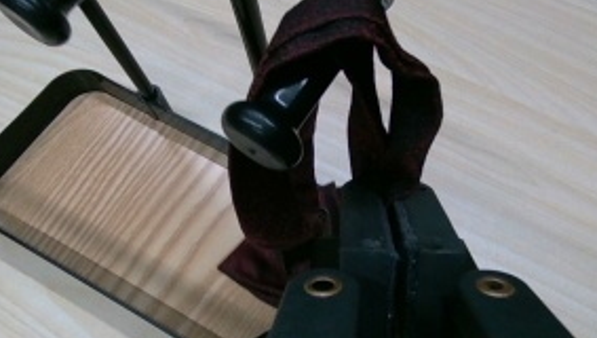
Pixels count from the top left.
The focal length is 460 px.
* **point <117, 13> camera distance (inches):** 13
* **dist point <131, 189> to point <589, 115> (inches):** 11
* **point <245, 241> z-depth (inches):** 10
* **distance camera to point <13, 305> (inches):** 10
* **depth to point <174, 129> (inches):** 11
